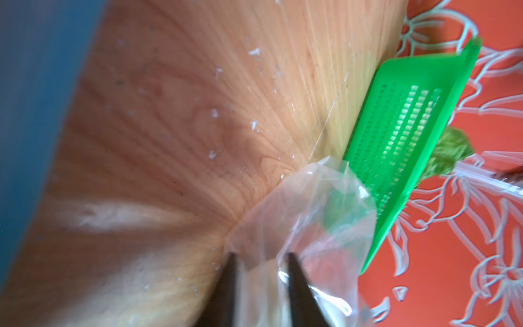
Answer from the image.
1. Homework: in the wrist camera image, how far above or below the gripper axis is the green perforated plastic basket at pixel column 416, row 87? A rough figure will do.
6cm up
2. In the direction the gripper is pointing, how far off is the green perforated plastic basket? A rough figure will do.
19cm
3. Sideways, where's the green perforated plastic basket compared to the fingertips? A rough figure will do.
20cm to the right
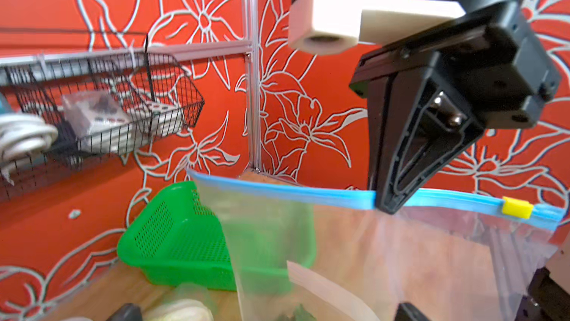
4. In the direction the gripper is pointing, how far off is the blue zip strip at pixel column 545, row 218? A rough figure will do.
10cm
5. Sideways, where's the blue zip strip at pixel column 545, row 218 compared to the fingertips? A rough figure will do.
21cm to the right
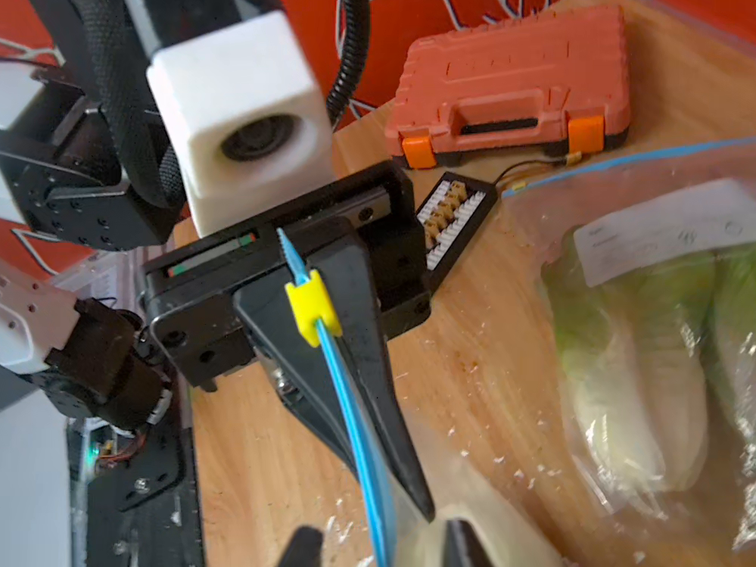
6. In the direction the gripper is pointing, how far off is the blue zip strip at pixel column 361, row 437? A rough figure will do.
3cm
